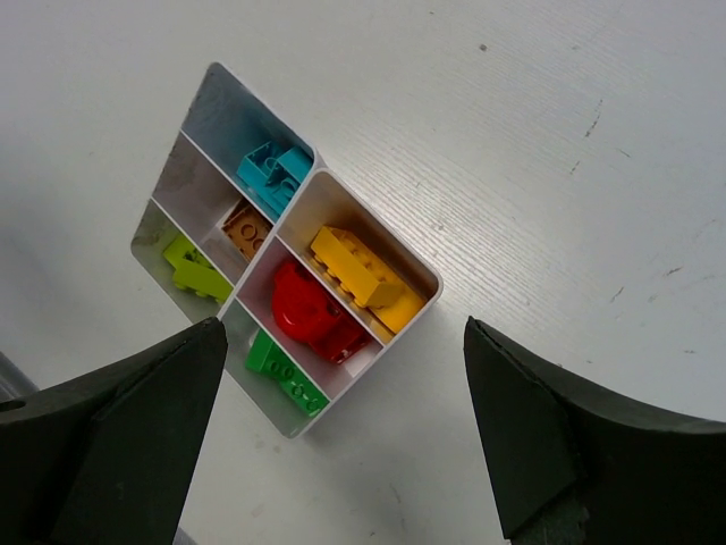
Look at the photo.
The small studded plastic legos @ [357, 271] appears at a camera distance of 11.3in.
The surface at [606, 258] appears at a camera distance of 13.4in.
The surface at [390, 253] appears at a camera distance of 13.0in.
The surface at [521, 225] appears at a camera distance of 13.9in.
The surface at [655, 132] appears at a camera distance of 13.5in.
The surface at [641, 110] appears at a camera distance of 13.6in.
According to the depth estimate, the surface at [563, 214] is 13.7in from the camera.
